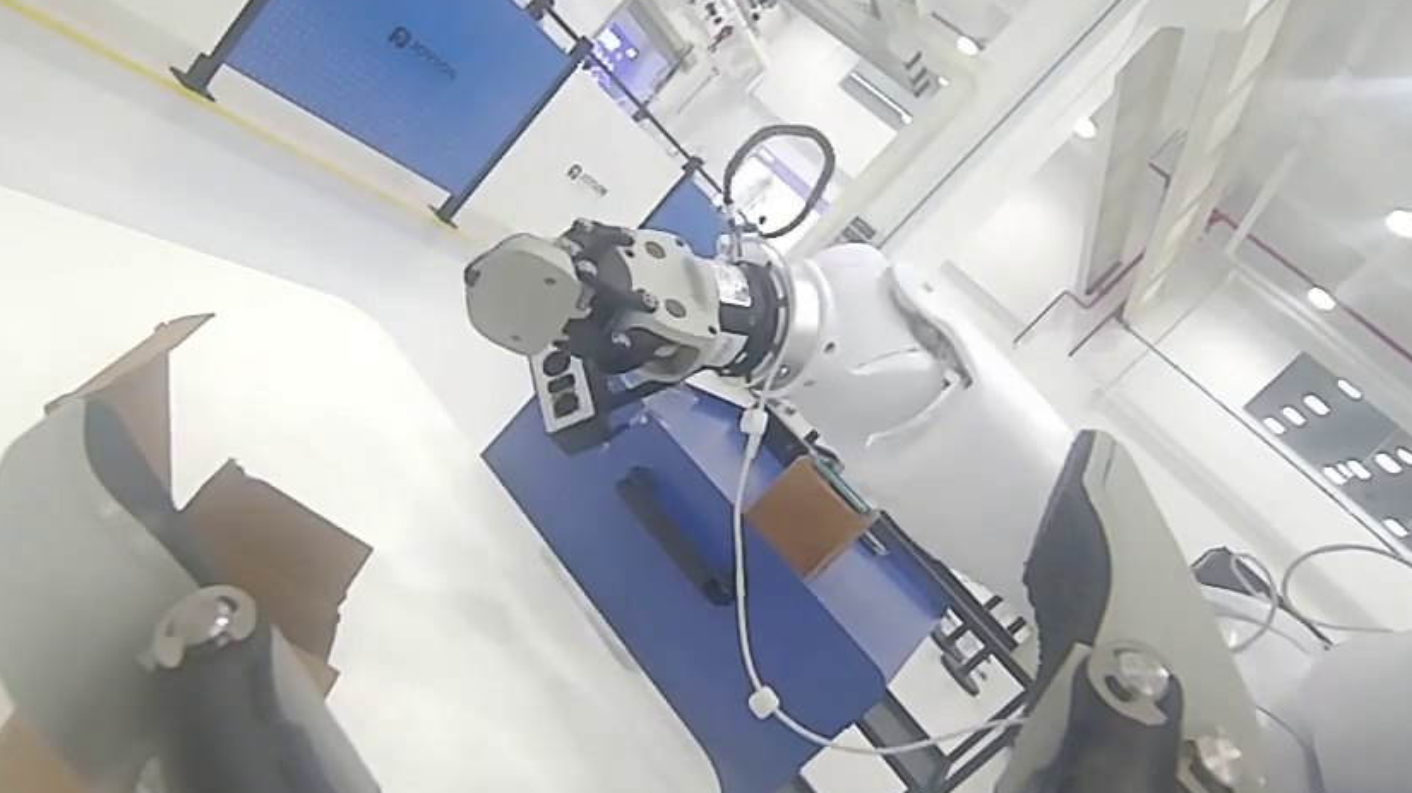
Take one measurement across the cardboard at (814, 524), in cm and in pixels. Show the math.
True size ≈ 8.9 cm
Edge pixels: (773, 483), (842, 552)
Size in pixels = sqrt((842 - 773)^2 + (552 - 483)^2) = 98 px
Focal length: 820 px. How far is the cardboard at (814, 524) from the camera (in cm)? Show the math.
Depth = focal length * true size / size in pixels = 820 * 8.9 / 98 = 74.5 cm
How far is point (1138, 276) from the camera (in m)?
7.267
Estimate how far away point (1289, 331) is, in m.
6.945
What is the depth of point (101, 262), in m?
0.561
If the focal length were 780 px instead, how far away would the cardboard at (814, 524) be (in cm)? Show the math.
Depth = focal length * true size / size in pixels = 780 * 8.9 / 98 = 70.8 cm
